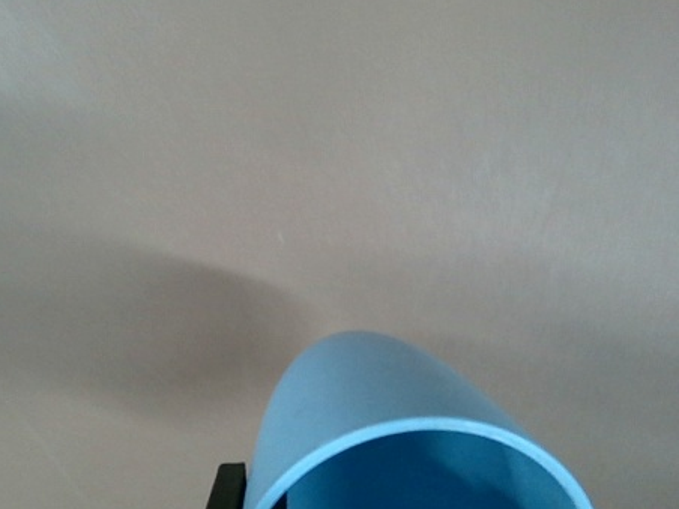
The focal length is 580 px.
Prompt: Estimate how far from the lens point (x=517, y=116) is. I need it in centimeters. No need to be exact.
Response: 28 centimeters

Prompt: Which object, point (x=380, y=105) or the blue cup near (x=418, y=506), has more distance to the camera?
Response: point (x=380, y=105)

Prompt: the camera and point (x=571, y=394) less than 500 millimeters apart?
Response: yes

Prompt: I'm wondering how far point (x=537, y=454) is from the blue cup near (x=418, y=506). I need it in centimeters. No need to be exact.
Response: 9 centimeters

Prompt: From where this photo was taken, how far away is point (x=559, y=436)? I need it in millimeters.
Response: 311 millimeters

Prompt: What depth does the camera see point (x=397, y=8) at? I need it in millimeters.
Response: 269 millimeters

